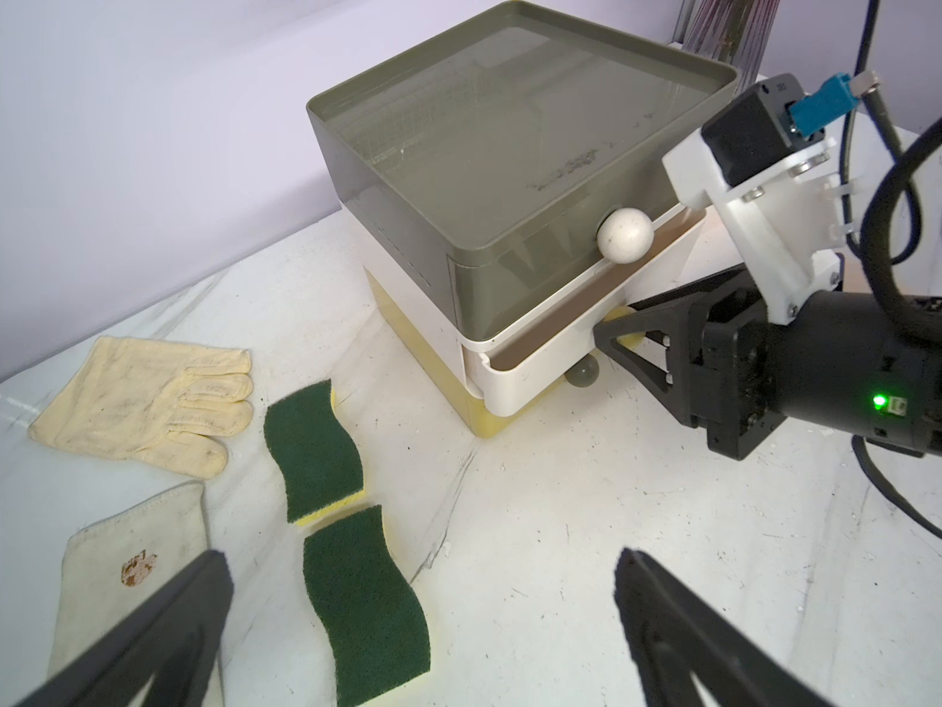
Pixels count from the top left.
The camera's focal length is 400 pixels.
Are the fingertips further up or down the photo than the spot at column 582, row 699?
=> Up.
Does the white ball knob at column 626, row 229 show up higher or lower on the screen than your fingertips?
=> Higher.
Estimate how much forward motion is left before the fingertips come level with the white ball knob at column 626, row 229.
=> 6 inches.
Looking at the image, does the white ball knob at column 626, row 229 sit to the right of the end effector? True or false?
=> True.
